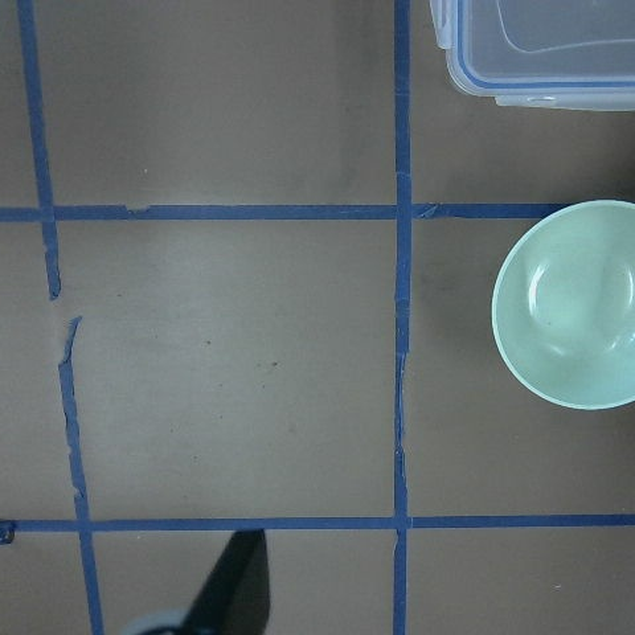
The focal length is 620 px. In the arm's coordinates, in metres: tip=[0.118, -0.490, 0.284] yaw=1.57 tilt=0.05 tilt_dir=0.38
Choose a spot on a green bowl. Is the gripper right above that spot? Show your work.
Green bowl: pixel (597, 307)
Going straight down, the gripper lands at: (415, 334)
Gap right in the image ≈ 0.131 m
Gap up in the image ≈ 0.017 m
Image right, in the arm's axes = (cos(yaw), sin(yaw)) = (cos(1.57), sin(1.57)) = (0.001, 1.000)
Image up, in the arm's axes = (-sin(yaw), cos(yaw)) = (-1.000, 0.001)
Move = gap right * image right + gap up * image up = 0.131 * (0.001, 1.000) + 0.017 * (-1.000, 0.001) = (-0.017, 0.131) m
Target = tip + move = (0.118, -0.490) + (-0.017, 0.131) = (0.101, -0.359) m
Distance to move = sqrt((-0.017)^2 + 0.131^2) = 0.132 m
Lined up (within 0.02 m)? 0.132 >= 0.02, so no
